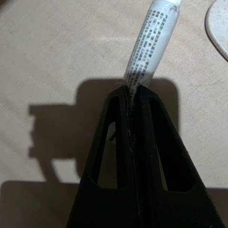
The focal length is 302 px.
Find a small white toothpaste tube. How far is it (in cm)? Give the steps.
Position in the image: (153, 35)
Opposite edges: (142, 26), (170, 37)
Apparent size = √((170 − 142)² + (37 − 26)²) = 30 px
Physical size ≈ 1.2 cm
Distance = focal length × physical size / apparent size = 302 × 1.2 / 30 = 12.1 cm
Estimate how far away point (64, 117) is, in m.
0.129
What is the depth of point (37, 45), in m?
0.129
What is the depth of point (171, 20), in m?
0.121
